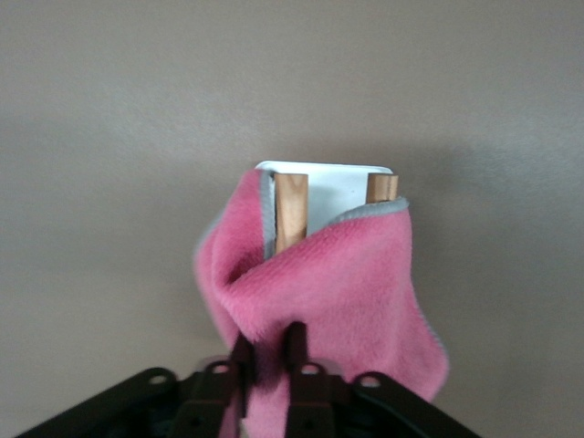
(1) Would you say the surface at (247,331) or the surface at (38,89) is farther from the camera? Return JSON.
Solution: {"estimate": "surface at (38,89)"}
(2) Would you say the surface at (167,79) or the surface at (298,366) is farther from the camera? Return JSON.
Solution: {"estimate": "surface at (167,79)"}
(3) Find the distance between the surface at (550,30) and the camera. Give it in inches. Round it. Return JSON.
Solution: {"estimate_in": 10}
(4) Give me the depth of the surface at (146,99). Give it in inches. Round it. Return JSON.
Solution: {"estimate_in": 10}
